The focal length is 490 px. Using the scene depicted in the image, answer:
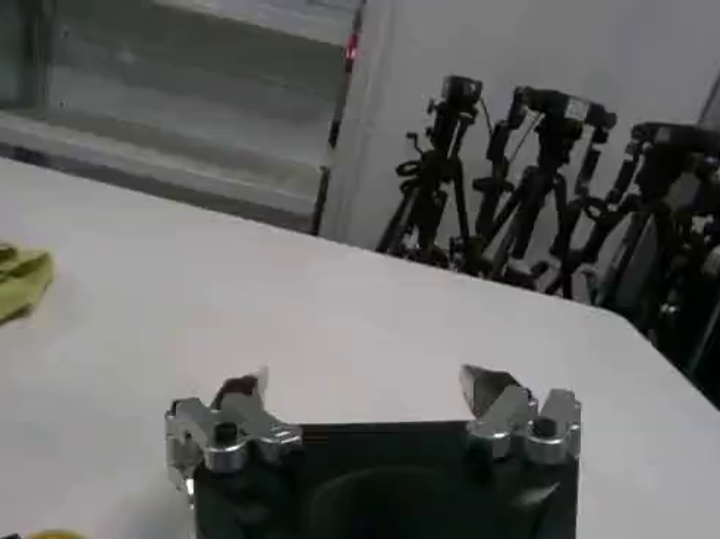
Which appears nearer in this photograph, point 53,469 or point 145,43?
point 53,469

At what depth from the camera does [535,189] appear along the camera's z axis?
1.199 m

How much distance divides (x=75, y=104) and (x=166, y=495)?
152.8 cm

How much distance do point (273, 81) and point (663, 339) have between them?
1.209 metres

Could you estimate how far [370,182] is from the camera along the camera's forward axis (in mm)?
1561

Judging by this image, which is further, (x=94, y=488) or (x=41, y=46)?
(x=41, y=46)

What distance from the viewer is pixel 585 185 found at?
1283 millimetres

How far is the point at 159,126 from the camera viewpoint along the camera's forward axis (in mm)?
1423

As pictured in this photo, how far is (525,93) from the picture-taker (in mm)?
1104

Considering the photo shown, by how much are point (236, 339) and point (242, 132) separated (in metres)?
1.162

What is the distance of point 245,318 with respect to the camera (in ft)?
1.310

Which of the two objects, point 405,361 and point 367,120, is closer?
point 405,361

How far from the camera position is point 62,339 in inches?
12.48

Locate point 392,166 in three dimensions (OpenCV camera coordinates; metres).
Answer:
(0.102, -0.326, 1.547)

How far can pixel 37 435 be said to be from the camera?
239 mm

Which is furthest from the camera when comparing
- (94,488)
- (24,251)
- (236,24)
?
(236,24)

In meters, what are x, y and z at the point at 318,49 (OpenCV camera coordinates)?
(-0.111, -0.596, 1.322)

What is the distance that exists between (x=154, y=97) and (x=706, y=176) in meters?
1.416

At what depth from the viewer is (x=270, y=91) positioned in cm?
136.7

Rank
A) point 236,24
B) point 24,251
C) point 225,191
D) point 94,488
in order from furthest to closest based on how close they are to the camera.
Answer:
point 236,24 → point 225,191 → point 24,251 → point 94,488

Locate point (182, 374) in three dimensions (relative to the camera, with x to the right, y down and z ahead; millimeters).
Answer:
(-115, 68, 313)

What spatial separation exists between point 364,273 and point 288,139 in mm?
946

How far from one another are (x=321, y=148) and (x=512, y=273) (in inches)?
25.05
